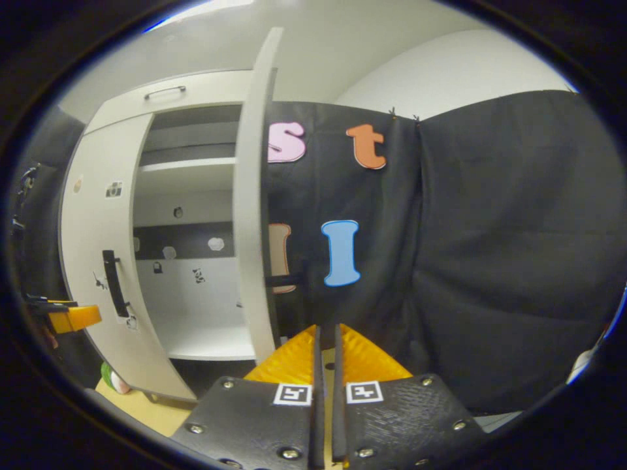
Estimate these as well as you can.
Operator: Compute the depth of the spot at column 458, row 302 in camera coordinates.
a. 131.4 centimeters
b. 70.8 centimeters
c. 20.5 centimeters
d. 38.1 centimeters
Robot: d. 38.1 centimeters
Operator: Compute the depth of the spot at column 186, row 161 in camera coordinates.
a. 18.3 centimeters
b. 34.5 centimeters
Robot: a. 18.3 centimeters
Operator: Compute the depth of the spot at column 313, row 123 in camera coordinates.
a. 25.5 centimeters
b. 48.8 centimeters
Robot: b. 48.8 centimeters
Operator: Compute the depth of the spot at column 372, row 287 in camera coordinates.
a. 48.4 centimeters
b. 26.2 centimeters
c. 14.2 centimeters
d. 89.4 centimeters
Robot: a. 48.4 centimeters
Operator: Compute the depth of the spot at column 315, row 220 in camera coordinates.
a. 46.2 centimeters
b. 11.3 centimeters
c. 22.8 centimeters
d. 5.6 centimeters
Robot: a. 46.2 centimeters
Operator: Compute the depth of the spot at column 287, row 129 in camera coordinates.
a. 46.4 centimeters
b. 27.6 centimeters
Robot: a. 46.4 centimeters
